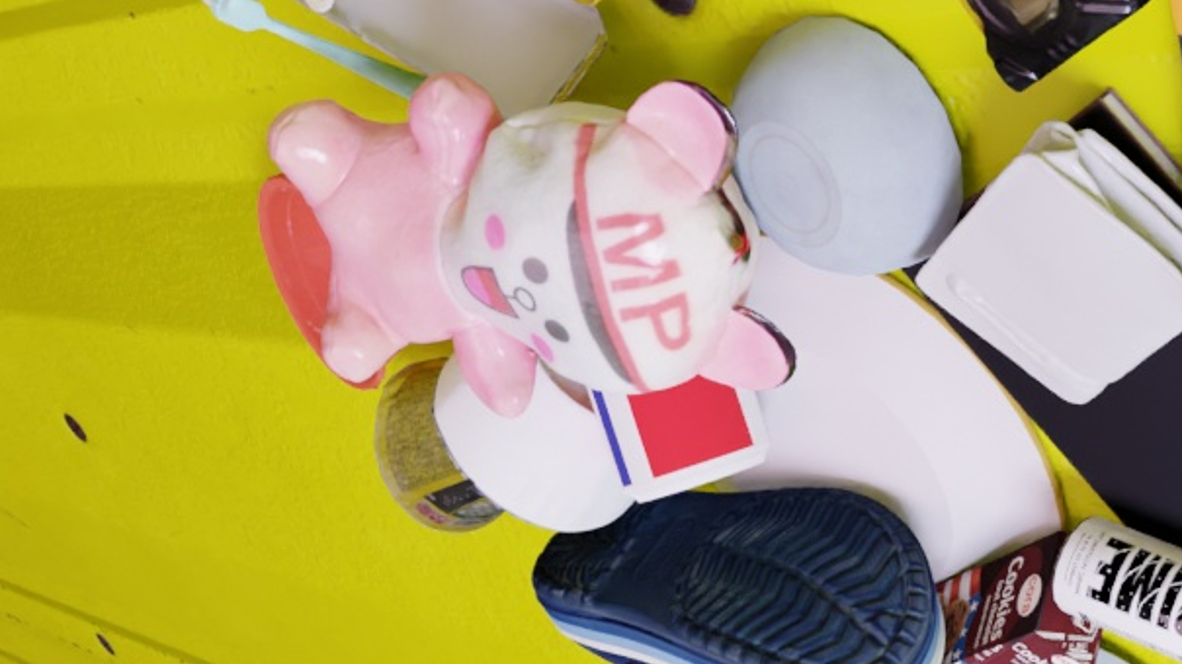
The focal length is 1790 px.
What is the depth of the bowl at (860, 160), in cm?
69.1
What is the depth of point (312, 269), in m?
0.98
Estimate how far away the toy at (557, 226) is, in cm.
72.2
